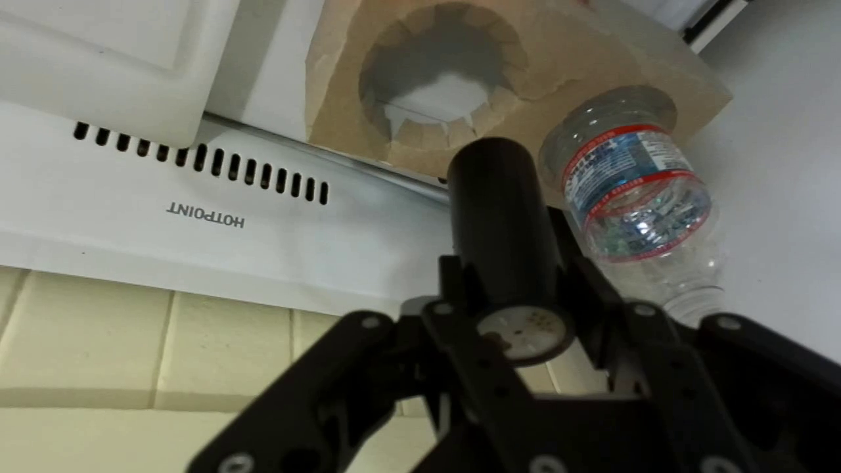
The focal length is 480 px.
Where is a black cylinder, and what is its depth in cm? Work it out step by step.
Pixel: (503, 237)
Opposite edges: (453, 234), (548, 216)
Size in the image = sqrt((548 - 453)^2 + (234 - 216)^2) = 97 px
Real size: about 3.5 cm
Depth = focal length * real size / size in the image = 480 * 3.5 / 97 = 17.3 cm
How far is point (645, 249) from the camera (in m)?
0.230
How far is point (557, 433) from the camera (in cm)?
7.6
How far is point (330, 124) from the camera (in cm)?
23.8
